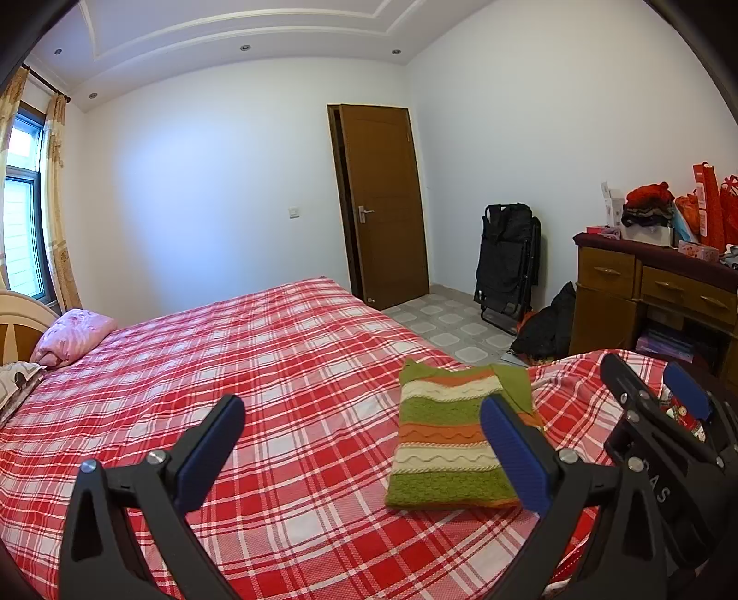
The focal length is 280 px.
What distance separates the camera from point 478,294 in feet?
7.004

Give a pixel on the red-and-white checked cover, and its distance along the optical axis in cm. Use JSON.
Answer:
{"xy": [286, 369], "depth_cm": 63.7}

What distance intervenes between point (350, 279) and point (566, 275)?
1858 mm

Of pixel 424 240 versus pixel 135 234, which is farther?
pixel 424 240

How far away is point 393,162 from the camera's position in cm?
241.9

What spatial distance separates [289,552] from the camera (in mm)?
227

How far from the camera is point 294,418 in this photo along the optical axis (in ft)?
1.534

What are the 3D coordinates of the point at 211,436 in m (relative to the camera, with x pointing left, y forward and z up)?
(0.056, 0.088, -0.045)

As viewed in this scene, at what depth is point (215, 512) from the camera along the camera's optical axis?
27.3 cm

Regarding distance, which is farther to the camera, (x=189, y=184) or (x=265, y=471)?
(x=189, y=184)

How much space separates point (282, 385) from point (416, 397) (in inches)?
12.18

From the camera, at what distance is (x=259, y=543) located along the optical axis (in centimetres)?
23.5

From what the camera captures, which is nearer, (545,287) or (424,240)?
(545,287)

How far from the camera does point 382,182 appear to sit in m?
2.420

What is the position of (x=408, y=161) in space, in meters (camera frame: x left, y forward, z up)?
(-0.480, 2.495, 1.530)

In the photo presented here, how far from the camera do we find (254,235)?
220.5 cm

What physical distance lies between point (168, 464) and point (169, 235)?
246.7 cm

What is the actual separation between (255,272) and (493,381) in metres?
2.236
